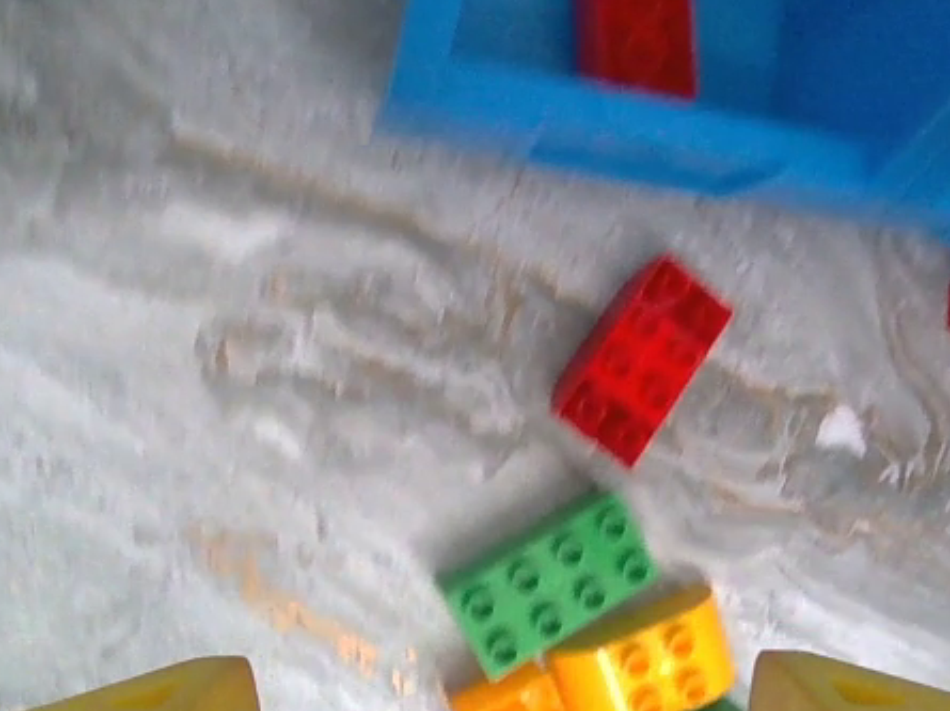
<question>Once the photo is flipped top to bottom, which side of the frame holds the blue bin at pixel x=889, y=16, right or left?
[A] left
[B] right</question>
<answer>B</answer>
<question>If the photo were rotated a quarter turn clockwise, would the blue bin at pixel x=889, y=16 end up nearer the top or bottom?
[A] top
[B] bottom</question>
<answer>B</answer>
